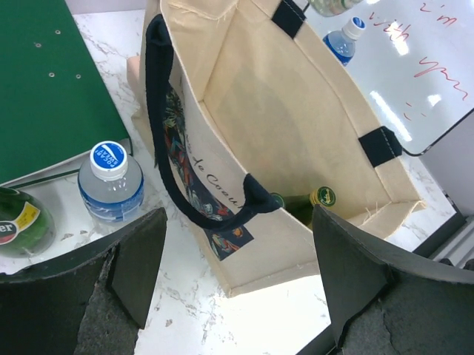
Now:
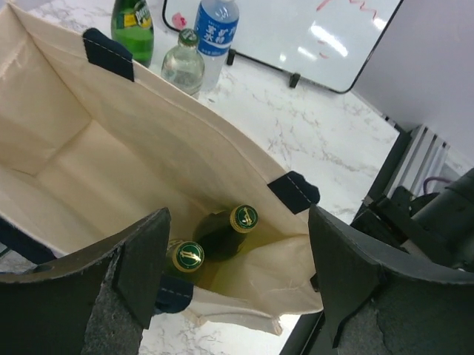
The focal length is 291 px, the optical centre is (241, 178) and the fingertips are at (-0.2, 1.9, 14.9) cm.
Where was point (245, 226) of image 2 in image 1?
[324, 203]
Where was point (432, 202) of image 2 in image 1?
out of view
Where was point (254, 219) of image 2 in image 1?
[333, 199]
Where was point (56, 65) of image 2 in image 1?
[235, 24]
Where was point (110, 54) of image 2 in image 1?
[292, 13]
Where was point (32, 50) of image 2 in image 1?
[233, 9]
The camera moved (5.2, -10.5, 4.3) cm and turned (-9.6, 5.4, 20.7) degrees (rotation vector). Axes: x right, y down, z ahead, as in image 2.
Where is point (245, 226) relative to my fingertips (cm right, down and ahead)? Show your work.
Same point in image 1: (324, 203)
Lens distortion: small
Without the rotation = (324, 203) rotated by (9.6, -5.4, -20.7) degrees = (291, 129)
Shift in y = 129 - 226 = -97 px
Pixels from centre = 129 - 178 = -49 px
Depth = (focal length * move down - pixels from centre * move ahead) / shift = (291 * (-10.5) - (-49) * 4.3) / (-97) = (-3055.5 - (-210.7)) / (-97) = -2844.8 / (-97) = 29.3 cm
Right of the camera = (x - centre x) * depth / focal length = (245 - 241) * 29.3 / 291 = 0.4 cm
Down from the camera = (y - centre y) * depth / focal length = (226 - 178) * 29.3 / 291 = 4.8 cm
From the fingertips = (right, down, depth) - fingertips = (0.4, 4.8, 29.3) - (-0.2, 1.9, 14.9) = (0.6, 2.9, 14.4) cm
If I closed now, would that point be between the fingertips? no
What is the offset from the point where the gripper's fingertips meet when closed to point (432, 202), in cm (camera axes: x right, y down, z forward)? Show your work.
Same point in image 1: out of view, so can't triangulate
Depth by eye ≈ 20.2 cm
Right of the camera ≈ 13.5 cm
Down from the camera ≈ 1.7 cm
From the fingertips = (right, down, depth) - fingertips = (13.5, 1.7, 20.2) - (-0.2, 1.9, 14.9) = (13.7, -0.2, 5.3) cm
If I closed now, would that point be between the fingertips? no
